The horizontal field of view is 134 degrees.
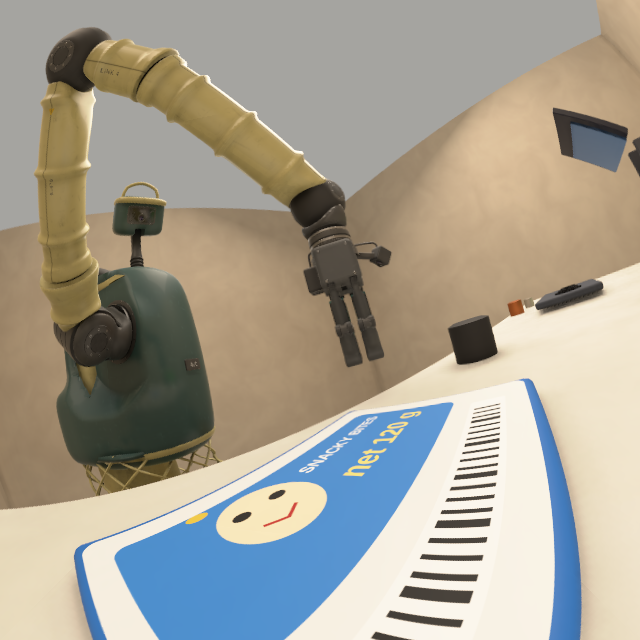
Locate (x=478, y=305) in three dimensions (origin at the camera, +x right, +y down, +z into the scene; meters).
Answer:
(1.498, -0.137, 2.281)

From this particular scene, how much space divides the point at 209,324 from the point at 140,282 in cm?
194.9

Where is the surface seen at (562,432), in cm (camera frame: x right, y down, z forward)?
(11.0, 5.1, 8.1)

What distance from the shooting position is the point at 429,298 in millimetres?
2708

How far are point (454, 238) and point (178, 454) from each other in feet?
8.858

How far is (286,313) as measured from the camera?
9.592 feet

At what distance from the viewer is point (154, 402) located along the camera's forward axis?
19.96 inches

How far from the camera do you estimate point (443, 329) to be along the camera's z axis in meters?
2.626

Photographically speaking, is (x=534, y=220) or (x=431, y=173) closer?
(x=534, y=220)

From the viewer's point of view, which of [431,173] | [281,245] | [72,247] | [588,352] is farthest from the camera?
[281,245]

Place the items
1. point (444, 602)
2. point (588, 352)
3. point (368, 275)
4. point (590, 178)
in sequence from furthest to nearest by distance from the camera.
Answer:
point (368, 275) > point (590, 178) > point (588, 352) > point (444, 602)

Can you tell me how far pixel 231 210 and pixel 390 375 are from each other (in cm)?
274.7

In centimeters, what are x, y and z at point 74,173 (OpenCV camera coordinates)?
(-37.0, -22.1, 24.9)

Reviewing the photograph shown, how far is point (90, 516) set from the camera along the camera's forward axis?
0.096 metres

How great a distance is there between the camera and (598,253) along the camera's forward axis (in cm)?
129.4

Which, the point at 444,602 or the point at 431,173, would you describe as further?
the point at 431,173

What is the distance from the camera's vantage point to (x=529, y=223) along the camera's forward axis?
174.3 cm

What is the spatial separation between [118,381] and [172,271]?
6.867 ft

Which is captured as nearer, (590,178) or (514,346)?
(514,346)

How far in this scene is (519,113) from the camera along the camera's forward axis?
1.475m

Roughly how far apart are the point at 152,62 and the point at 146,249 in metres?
2.499

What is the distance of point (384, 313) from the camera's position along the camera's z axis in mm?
3228

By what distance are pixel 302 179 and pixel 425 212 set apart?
2648 mm
